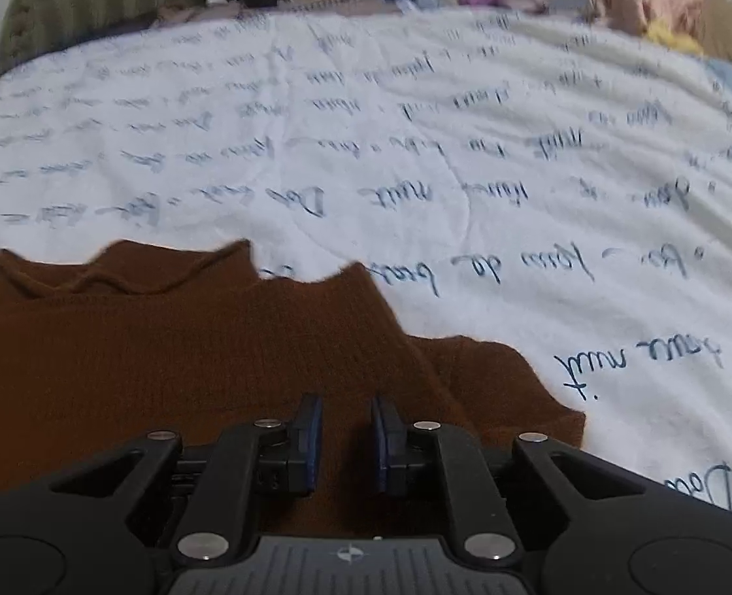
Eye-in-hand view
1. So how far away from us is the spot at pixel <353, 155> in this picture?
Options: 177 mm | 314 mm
314 mm
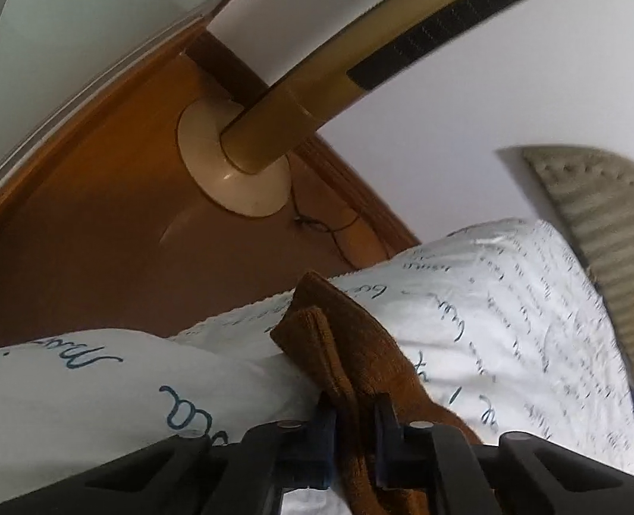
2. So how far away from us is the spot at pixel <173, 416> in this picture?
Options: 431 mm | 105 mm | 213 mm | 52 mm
105 mm
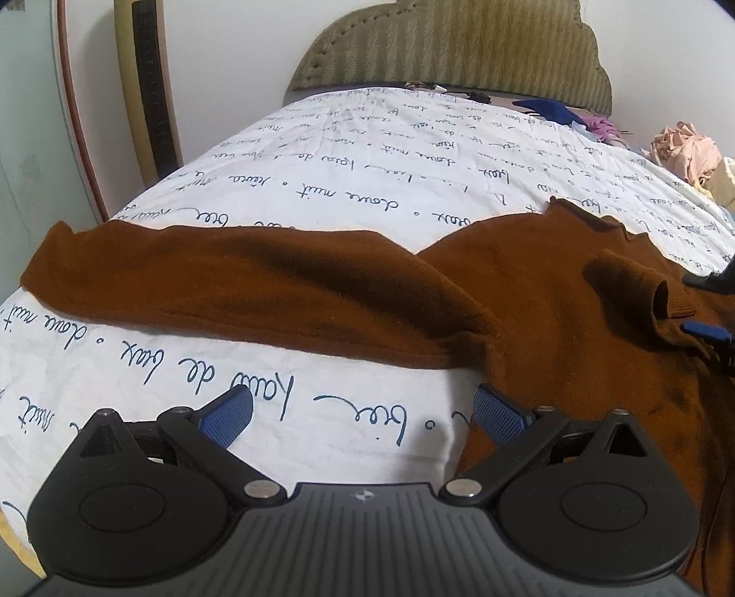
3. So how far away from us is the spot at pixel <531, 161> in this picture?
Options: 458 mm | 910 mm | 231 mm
458 mm
